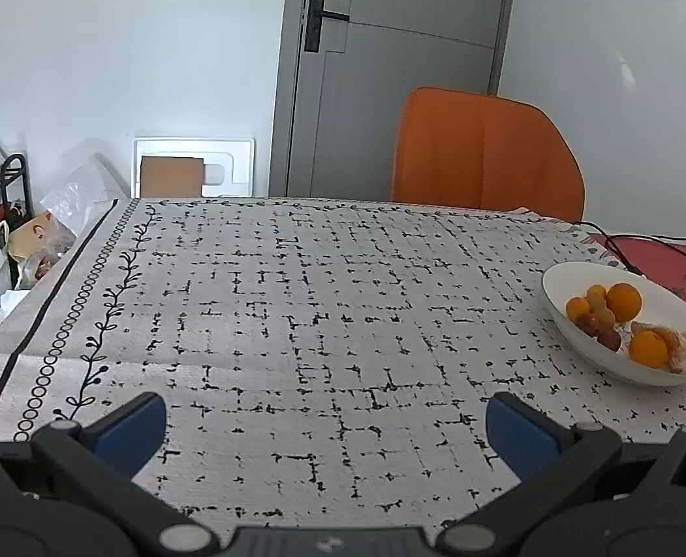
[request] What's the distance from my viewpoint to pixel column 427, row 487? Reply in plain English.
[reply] From where the picture was taken, pixel column 427, row 487 is about 26.6 centimeters away.
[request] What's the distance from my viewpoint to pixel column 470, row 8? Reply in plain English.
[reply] From where the picture was taken, pixel column 470, row 8 is about 167.5 centimeters away.
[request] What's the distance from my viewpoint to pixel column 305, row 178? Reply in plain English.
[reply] From where the picture was taken, pixel column 305, row 178 is about 189.5 centimeters away.
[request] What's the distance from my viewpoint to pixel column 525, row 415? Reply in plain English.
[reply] From where the picture was taken, pixel column 525, row 415 is about 11.2 centimeters away.
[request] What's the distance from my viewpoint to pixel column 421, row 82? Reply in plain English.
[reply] From where the picture was taken, pixel column 421, row 82 is about 179.2 centimeters away.
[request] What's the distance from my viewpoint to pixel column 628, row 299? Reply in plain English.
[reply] From where the picture was taken, pixel column 628, row 299 is about 44.6 centimeters away.
